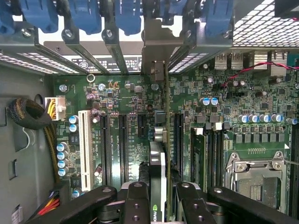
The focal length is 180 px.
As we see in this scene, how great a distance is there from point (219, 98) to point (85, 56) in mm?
153

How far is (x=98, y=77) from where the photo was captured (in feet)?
0.66

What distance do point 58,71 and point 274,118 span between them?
0.24m

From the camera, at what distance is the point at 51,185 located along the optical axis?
20.0 centimetres

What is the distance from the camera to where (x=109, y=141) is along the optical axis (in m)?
0.21

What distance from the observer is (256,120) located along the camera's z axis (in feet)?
0.68

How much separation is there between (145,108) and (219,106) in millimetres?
85

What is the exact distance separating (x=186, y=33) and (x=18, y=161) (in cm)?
16.2

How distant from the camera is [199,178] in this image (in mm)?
200

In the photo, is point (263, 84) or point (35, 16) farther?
point (263, 84)

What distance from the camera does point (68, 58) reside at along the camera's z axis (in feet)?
0.44

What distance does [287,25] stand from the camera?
120 millimetres

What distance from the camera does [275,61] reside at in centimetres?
18.1

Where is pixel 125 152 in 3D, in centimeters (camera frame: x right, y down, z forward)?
(-2.7, 4.3, 20.8)

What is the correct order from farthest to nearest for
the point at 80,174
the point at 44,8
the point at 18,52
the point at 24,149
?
the point at 80,174
the point at 24,149
the point at 18,52
the point at 44,8

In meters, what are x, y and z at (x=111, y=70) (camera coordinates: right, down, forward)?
(-0.039, -0.045, 0.188)

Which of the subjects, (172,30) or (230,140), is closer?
(172,30)
